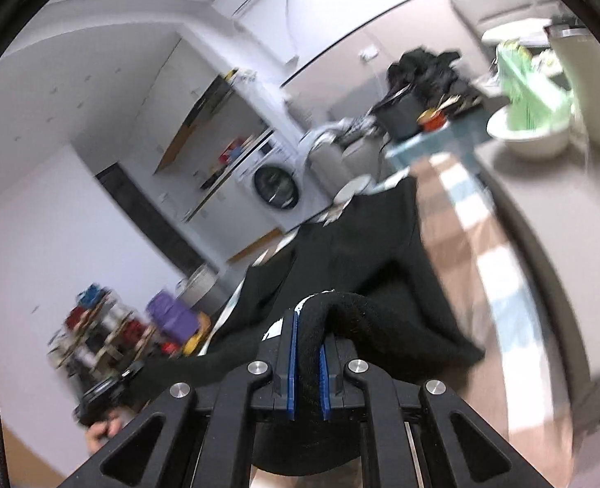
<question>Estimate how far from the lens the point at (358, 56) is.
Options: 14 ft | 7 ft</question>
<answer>7 ft</answer>
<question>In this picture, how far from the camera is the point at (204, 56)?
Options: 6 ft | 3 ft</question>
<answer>6 ft</answer>
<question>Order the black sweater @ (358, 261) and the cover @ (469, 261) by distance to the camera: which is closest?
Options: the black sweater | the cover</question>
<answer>the cover</answer>
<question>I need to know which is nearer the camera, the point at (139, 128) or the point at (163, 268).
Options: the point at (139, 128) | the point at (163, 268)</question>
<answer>the point at (163, 268)</answer>
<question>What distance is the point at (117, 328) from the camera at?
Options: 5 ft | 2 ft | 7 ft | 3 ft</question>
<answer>5 ft</answer>
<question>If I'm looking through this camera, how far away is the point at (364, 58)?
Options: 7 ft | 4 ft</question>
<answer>7 ft</answer>
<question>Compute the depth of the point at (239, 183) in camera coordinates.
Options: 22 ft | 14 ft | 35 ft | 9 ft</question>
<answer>9 ft</answer>
